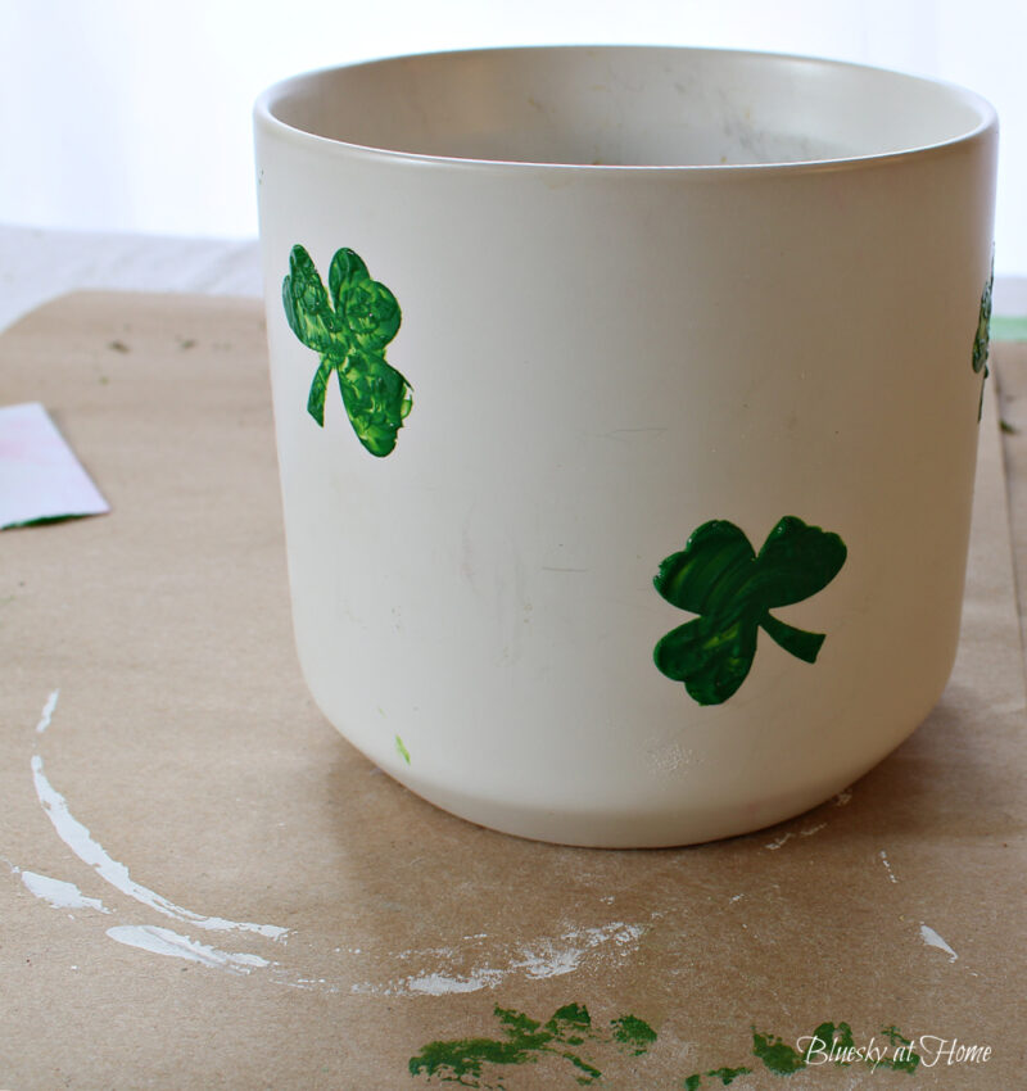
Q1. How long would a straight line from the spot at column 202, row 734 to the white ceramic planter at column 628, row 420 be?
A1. 192 millimeters

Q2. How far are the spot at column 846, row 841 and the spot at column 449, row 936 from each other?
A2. 108 millimeters

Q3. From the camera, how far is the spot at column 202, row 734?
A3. 581 millimeters

